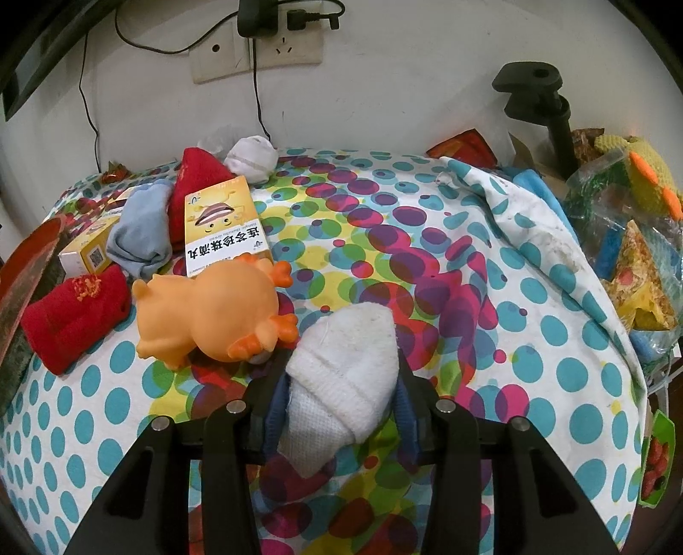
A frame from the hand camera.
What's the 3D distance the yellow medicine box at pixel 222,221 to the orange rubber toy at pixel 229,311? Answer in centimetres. 8
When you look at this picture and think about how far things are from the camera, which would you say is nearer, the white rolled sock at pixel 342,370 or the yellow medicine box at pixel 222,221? white rolled sock
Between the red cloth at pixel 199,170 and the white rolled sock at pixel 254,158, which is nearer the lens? red cloth
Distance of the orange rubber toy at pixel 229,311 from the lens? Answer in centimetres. 10
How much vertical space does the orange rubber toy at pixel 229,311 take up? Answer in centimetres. 5
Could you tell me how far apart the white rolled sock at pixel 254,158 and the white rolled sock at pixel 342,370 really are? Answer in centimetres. 21
